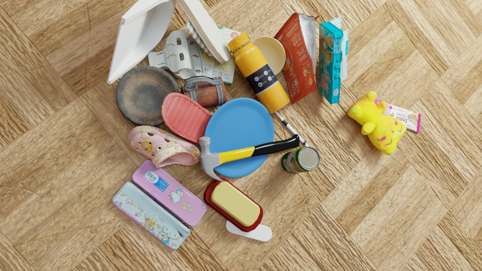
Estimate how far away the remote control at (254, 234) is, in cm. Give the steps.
Edges: (225, 223), (272, 235)
True span parallel to the image plane ≈ 13.3 cm
Span in pixels = √((272 - 225)² + (235 - 223)²) = 49 px
Focal length ≈ 350 px
Depth = focal length × true span / span in pixels = 350 × 13.3 / 49 = 95.0 cm
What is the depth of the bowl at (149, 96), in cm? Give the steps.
Edges: (115, 91), (179, 91)
True span parallel to the image plane ≈ 16.9 cm
Span in pixels = 179 - 115 = 64 px
Depth = focal length × true span / span in pixels = 350 × 16.9 / 64 = 92.4 cm
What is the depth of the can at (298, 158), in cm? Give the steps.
Edges: (281, 165), (319, 155)
True span parallel to the image plane ≈ 11.0 cm
Span in pixels = √((319 - 281)² + (165 - 155)²) = 39 px
Depth = focal length × true span / span in pixels = 350 × 11.0 / 39 = 98.7 cm
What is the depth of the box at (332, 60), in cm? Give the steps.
Edges: (334, 19), (331, 104)
True span parallel to the image plane ≈ 25.2 cm
Span in pixels = √((334 - 331)² + (104 - 19)²) = 85 px
Depth = focal length × true span / span in pixels = 350 × 25.2 / 85 = 103.8 cm
